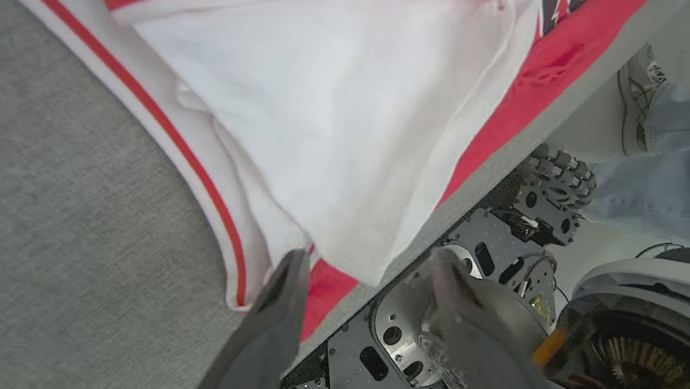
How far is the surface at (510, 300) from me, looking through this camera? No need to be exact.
0.39 m
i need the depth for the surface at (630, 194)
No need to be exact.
0.60 m
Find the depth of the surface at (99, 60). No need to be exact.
0.12 m
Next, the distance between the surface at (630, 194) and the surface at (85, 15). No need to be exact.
0.76 m
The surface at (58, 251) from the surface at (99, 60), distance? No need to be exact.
0.07 m
